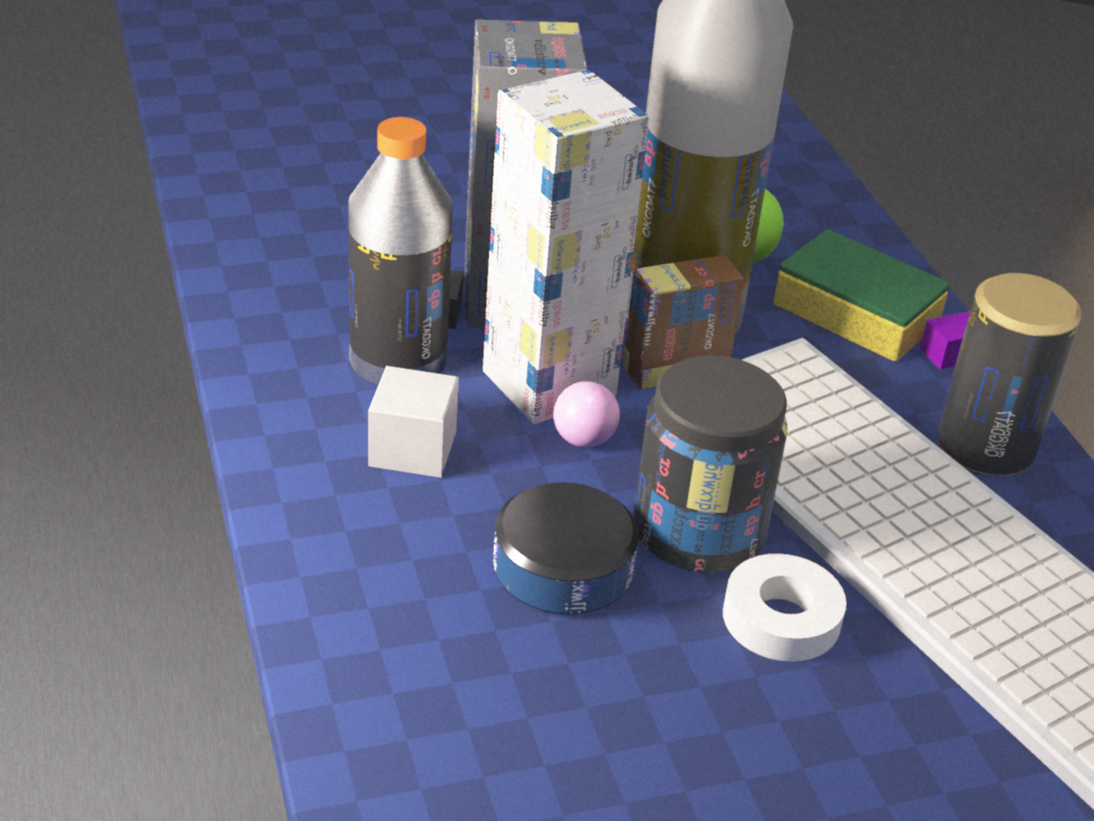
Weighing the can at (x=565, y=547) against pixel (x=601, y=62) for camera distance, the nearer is the can at (x=565, y=547).
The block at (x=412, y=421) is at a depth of 103cm.
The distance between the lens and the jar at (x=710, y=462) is 94cm.
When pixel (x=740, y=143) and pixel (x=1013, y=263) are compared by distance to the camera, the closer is pixel (x=740, y=143).
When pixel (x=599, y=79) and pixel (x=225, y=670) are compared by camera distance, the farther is pixel (x=225, y=670).
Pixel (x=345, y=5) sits 159cm from the camera.
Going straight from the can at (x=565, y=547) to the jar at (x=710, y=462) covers 10cm.
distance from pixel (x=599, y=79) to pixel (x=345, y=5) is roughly 63cm
